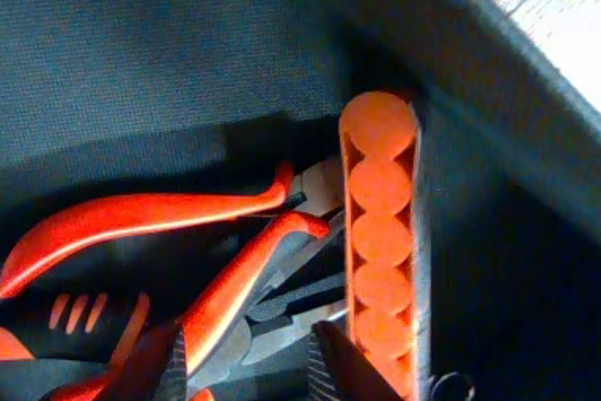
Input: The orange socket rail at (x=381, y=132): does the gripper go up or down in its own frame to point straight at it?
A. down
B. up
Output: B
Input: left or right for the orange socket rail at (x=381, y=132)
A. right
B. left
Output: A
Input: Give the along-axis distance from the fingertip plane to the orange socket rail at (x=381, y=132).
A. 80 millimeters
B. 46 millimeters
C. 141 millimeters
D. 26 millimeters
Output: D
